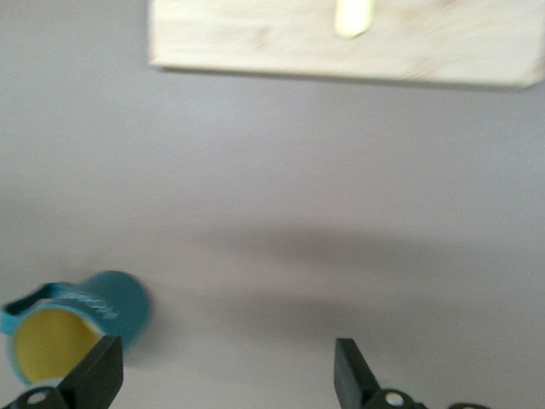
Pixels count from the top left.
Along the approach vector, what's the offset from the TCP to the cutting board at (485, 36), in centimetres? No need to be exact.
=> approx. 17 cm
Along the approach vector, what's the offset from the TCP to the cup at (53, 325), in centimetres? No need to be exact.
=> approx. 14 cm
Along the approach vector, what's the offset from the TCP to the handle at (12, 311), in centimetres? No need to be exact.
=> approx. 15 cm
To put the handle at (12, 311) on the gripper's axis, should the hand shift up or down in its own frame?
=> down
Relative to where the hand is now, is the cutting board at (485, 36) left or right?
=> right
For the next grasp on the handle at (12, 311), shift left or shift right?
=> left
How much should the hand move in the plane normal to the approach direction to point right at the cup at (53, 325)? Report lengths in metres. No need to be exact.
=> left: 0.16 m, then down: 0.05 m
